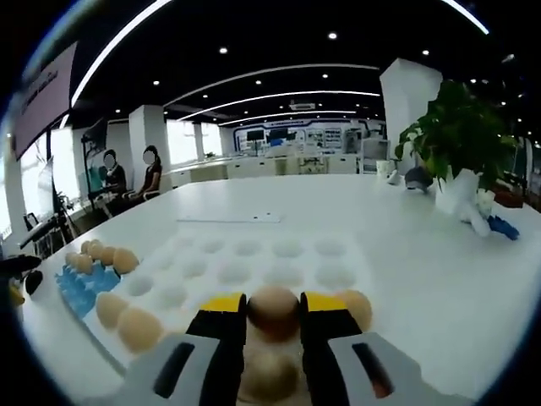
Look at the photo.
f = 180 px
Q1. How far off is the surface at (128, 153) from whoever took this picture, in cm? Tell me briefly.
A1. Roughly 360.3 centimetres from the viewpoint.

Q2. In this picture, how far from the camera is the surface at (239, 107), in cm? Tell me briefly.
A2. About 560.3 centimetres.

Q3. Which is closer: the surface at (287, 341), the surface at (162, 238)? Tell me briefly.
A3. The surface at (287, 341) is nearer.

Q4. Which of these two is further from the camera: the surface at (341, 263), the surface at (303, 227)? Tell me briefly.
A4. The surface at (303, 227) is the more distant one.

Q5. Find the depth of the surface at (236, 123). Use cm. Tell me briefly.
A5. I'd say 601.8 centimetres.

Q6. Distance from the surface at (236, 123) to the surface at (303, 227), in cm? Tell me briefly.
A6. I get 668.7 centimetres.

